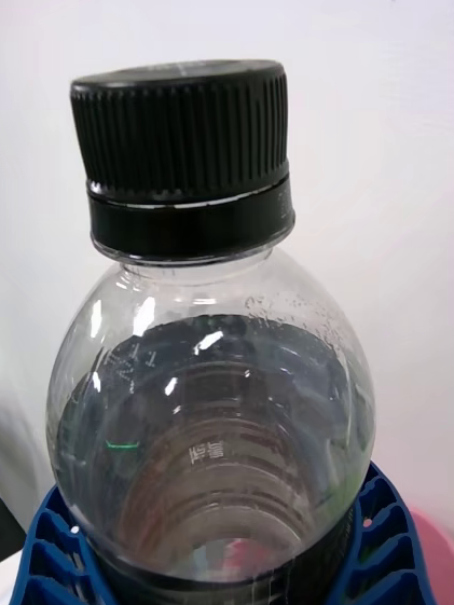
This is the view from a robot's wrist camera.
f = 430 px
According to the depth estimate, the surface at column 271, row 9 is 32.3 cm from the camera.
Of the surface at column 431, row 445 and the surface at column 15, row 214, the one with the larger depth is the surface at column 15, row 214.
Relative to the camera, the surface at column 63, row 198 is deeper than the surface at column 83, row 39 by 16.7 cm.
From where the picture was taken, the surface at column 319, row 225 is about 34.3 cm away.
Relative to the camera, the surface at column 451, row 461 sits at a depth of 30.9 cm.
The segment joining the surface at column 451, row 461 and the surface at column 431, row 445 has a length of 1.6 cm.
